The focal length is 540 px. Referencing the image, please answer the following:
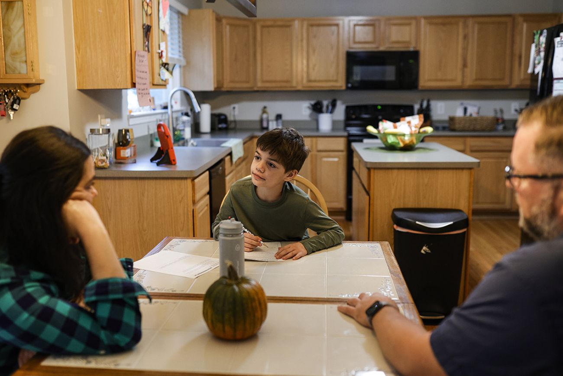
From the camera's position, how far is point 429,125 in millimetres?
5504

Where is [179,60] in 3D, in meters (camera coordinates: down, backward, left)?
(-1.14, -4.84, 0.91)

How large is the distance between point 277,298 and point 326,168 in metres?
4.22

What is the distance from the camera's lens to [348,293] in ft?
4.41

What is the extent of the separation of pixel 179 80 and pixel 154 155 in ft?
7.42

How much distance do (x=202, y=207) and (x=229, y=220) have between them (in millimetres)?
1758

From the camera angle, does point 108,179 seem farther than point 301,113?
No

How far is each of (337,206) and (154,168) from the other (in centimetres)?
296

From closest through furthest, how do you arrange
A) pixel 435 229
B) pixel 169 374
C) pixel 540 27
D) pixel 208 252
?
pixel 169 374, pixel 208 252, pixel 435 229, pixel 540 27

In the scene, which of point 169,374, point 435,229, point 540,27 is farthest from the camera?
point 540,27

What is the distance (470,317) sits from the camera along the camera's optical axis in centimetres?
86

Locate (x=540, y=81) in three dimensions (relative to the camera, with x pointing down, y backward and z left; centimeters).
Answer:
(-90, -459, -219)

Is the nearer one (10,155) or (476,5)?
(10,155)

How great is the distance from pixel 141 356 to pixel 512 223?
5031 millimetres

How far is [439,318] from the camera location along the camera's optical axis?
9.57 ft

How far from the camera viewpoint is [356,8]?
5852 mm

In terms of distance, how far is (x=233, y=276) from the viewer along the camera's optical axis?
1.08 m

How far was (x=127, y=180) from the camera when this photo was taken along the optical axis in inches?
111

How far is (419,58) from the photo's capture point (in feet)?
18.2

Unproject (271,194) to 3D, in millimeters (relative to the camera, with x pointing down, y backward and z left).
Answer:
(22, -1983, 36)

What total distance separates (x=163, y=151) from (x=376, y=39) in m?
3.23

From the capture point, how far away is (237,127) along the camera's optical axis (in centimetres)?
614

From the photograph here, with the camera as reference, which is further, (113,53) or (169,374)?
(113,53)
